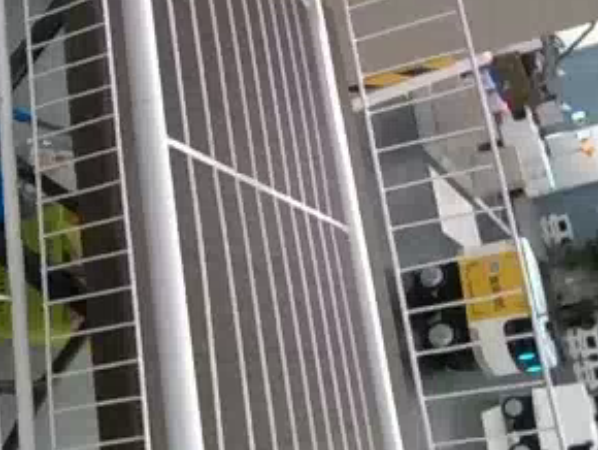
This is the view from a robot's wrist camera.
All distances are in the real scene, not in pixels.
The straight-line distance between pixel 322,62 and pixel 71,23 is 23.1 cm.
The camera sees pixel 322,62 at a depth of 55.7 cm.
The camera sees pixel 93,327 at a depth of 60.1 cm.
The z-distance from the camera to pixel 120,184 is 61.0 cm.
